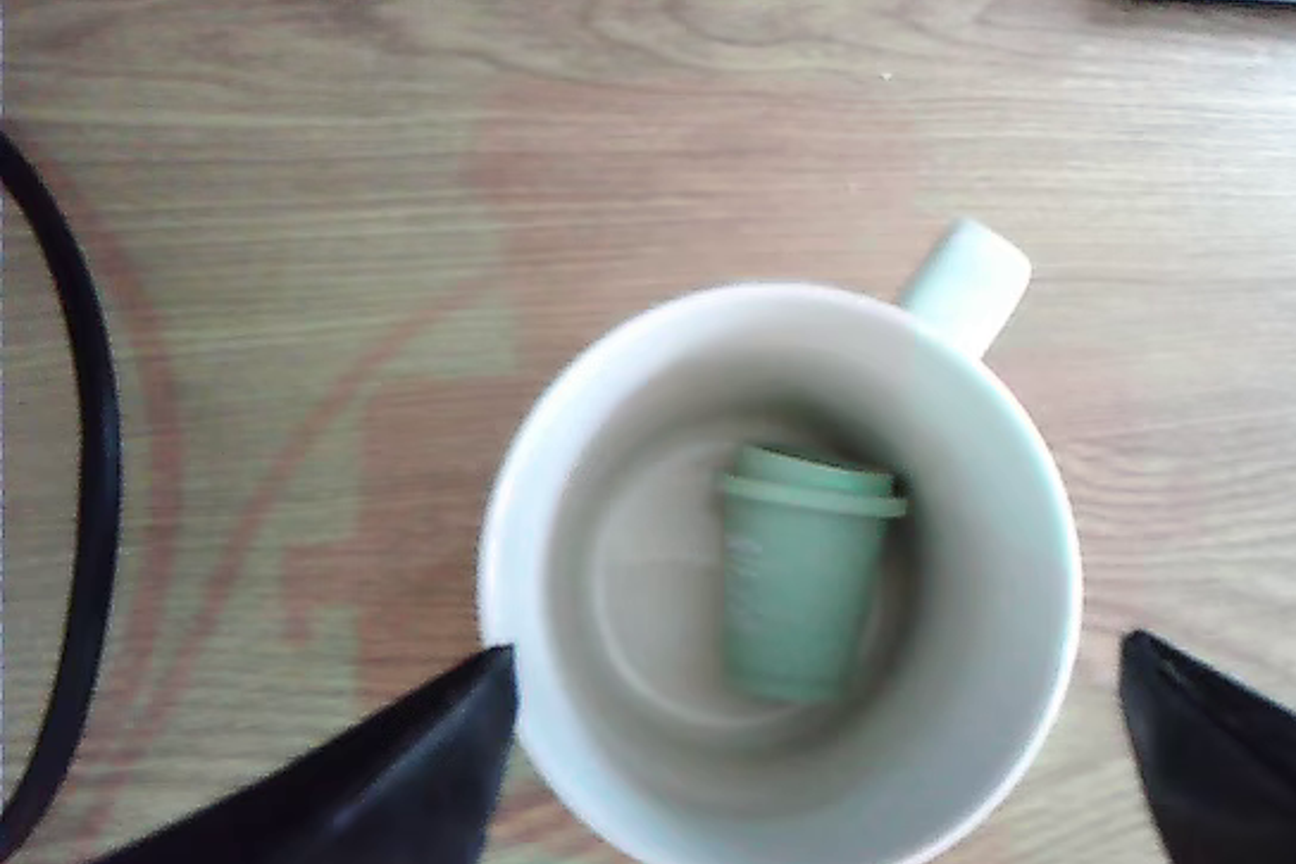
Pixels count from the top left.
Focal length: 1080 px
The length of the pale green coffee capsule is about 48 millimeters.
